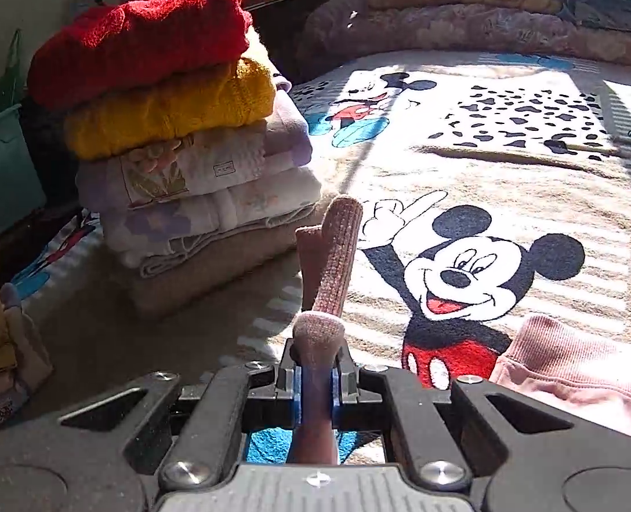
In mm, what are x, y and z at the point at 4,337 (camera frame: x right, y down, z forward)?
(-321, 87, 359)

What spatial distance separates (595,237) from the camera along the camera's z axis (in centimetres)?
35.6

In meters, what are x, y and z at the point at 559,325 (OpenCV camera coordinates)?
(0.178, 0.051, 0.278)

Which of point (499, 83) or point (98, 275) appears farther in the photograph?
point (499, 83)

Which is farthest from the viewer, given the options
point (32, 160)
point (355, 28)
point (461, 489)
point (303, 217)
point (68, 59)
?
point (355, 28)

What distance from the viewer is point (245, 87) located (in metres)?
0.325

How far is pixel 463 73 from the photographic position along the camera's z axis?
2.767ft

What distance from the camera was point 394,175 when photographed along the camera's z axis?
53.8 centimetres

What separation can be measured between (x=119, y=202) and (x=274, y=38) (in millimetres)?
1339

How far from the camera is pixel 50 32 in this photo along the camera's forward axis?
1.206 meters

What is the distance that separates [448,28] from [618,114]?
1.968 feet

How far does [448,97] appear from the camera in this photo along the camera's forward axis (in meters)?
0.744

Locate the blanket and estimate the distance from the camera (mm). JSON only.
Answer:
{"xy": [494, 132], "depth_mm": 584}

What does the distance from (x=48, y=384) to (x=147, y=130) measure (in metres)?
0.263

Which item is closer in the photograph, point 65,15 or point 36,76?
point 36,76

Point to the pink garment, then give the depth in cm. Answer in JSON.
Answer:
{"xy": [610, 376], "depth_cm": 23.7}

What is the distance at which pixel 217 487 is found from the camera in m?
0.055

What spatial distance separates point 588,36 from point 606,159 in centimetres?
61.2

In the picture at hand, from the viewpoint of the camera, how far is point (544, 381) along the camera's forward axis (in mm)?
256
